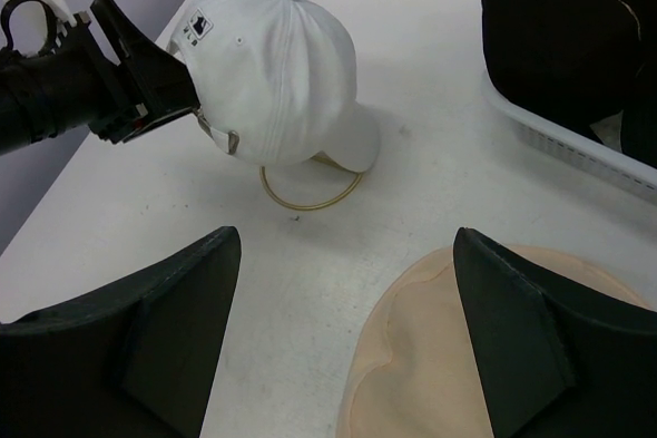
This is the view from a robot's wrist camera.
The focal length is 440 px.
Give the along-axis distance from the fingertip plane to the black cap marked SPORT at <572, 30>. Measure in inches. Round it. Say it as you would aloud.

Ten inches

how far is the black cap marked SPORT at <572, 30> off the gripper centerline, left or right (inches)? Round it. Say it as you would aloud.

Right eight inches

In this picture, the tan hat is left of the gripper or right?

Right

